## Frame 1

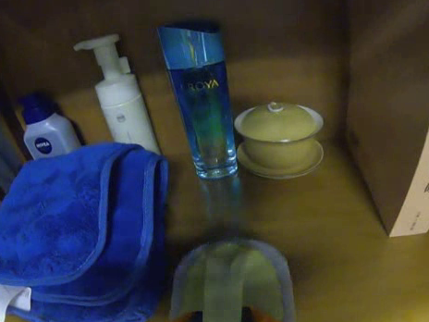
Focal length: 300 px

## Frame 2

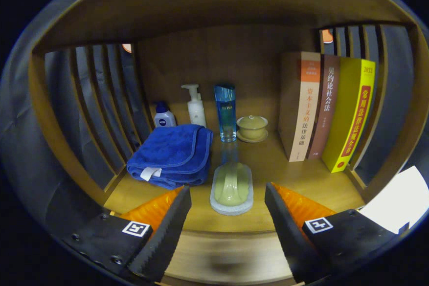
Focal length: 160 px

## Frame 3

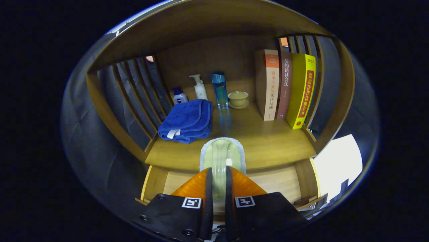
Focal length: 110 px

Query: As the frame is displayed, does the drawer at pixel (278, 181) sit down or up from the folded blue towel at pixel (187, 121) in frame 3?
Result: Down
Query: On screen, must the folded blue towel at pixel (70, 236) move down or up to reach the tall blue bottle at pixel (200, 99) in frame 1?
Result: Up
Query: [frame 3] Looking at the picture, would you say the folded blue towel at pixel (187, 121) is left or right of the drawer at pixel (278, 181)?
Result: Left
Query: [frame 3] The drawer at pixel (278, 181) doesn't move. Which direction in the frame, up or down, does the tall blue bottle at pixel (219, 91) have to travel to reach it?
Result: Down
